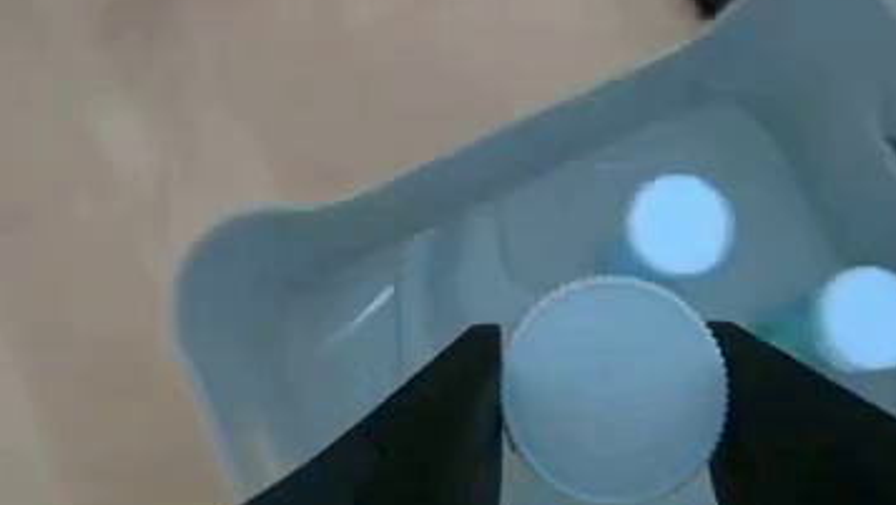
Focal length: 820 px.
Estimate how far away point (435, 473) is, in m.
0.07
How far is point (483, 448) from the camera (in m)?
0.08
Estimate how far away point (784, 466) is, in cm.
7.7
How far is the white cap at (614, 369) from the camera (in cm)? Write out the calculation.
Real span ~ 2.7 cm
Endpoints: (614, 277), (614, 503)
Span in the image = 503 - 277 = 226 px
Depth = focal length * real span / span in the image = 820 * 2.7 / 226 = 9.8 cm
